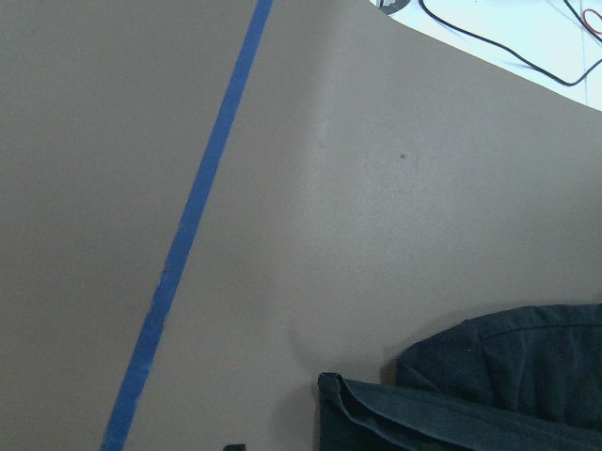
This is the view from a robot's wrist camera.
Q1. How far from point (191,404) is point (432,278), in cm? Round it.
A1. 16 centimetres

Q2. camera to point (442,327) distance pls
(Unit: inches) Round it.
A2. 11 inches

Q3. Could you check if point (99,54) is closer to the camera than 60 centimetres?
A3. yes

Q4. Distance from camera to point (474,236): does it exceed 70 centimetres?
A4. no

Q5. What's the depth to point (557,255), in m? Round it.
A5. 0.31 metres

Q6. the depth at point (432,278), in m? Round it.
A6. 0.28 metres

